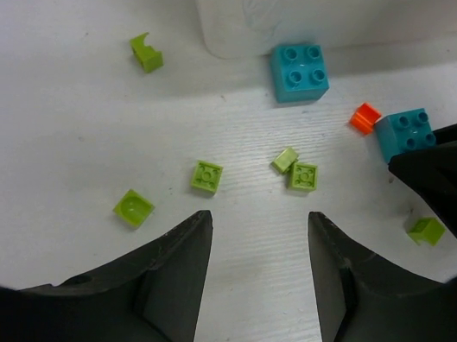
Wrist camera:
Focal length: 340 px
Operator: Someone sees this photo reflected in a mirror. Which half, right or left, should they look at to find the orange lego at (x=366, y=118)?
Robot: left
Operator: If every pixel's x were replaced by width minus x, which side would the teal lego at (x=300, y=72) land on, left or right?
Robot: left
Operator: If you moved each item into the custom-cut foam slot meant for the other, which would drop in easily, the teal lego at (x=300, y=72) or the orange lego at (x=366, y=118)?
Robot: the orange lego
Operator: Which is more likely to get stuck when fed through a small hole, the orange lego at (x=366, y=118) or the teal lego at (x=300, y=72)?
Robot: the teal lego
